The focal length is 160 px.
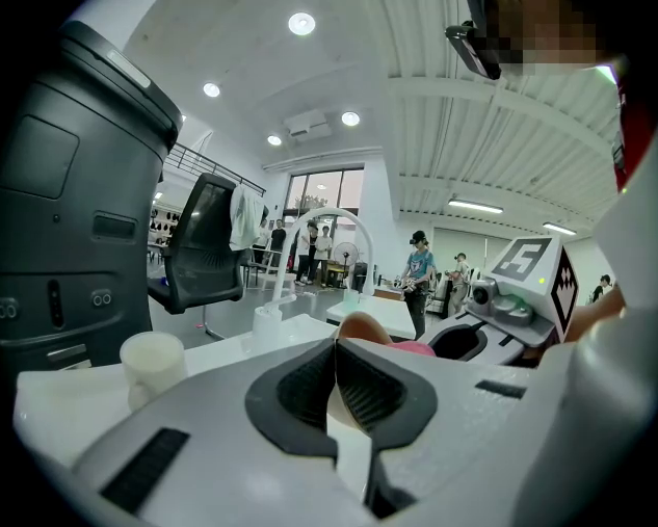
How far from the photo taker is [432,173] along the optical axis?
2296 millimetres

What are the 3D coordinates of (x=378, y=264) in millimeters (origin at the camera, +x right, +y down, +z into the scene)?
(1422, 31, 4359)

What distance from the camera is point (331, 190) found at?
17.121 ft

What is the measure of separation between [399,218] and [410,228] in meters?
0.403

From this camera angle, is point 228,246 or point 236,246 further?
point 228,246

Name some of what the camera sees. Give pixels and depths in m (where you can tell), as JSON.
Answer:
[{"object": "office chair", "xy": [200, 253], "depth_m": 0.620}, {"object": "white cup", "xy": [153, 362]}]

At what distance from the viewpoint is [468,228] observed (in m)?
3.580

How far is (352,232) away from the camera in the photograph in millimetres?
4899

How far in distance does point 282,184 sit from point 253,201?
5.957m

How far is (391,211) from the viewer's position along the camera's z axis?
4.276m

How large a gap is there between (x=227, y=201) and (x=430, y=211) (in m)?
4.703

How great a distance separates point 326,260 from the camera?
3983 mm

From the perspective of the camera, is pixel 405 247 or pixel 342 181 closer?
pixel 405 247

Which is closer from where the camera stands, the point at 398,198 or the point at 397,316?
the point at 397,316

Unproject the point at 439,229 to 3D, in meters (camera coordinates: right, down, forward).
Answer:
(3.172, -0.988, 3.924)

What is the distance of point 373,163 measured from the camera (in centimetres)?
443.4

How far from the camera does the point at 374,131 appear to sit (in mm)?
3732

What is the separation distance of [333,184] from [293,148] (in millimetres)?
2102
